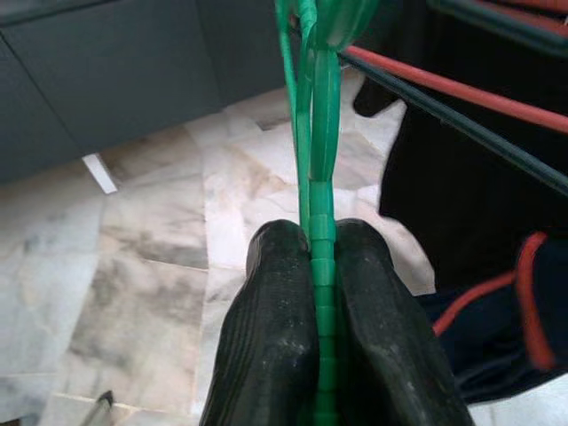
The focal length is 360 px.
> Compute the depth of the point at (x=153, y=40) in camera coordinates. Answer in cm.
about 81.7 cm
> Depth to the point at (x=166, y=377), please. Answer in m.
about 0.783 m
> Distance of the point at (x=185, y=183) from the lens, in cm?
about 112.2 cm
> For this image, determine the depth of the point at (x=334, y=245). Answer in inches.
about 3.2 in
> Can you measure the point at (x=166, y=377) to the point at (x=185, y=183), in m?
about 0.566 m
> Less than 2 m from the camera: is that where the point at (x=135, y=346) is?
yes
